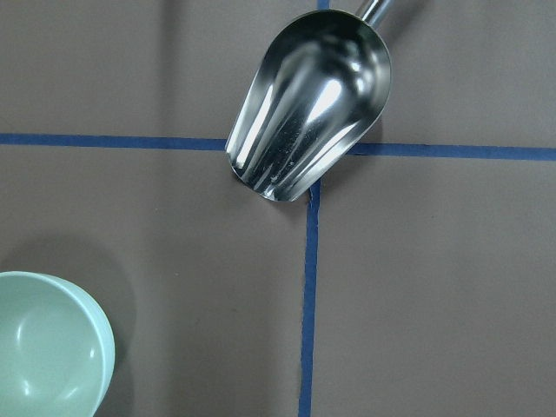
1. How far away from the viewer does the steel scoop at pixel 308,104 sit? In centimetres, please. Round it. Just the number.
31
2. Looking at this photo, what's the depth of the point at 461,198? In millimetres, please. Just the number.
321
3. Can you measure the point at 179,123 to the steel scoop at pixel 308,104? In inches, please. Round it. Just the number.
4
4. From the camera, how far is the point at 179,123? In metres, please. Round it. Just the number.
0.34
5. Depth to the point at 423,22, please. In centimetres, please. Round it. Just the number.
33
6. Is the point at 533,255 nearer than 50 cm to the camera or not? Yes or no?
Yes.
